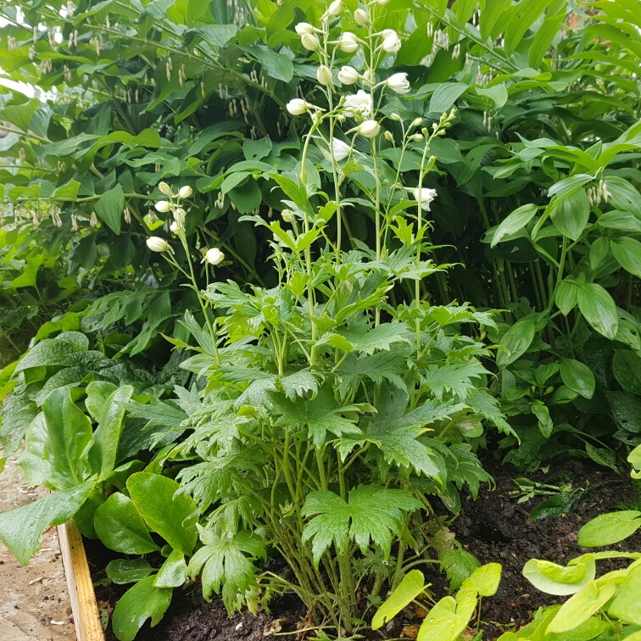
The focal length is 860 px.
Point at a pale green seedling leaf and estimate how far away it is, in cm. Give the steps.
Location: (399, 599)
Edges: (371, 628), (422, 573)
Apparent span = √((422 - 371)² + (628 - 573)²) = 75 px
Actual span ≈ 8.7 cm
Depth = focal length × actual span / apparent span = 860 × 8.7 / 75 = 99.8 cm
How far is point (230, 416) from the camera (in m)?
0.991
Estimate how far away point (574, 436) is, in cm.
158.5
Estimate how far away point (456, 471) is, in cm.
107.8
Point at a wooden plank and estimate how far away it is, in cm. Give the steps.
Location: (80, 584)
Edges: (67, 522), (91, 640)
Apparent span = √((91 - 67)² + (640 - 522)²) = 120 px
Actual span ≈ 17.8 cm
Depth = focal length × actual span / apparent span = 860 × 17.8 / 120 = 127.6 cm
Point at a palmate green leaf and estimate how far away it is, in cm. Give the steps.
Location: (355, 518)
Edges: (303, 531), (420, 505)
Apparent span = √((420 - 303)² + (531 - 505)²) = 120 px
Actual span ≈ 13.1 cm
Depth = focal length × actual span / apparent span = 860 × 13.1 / 120 = 93.9 cm
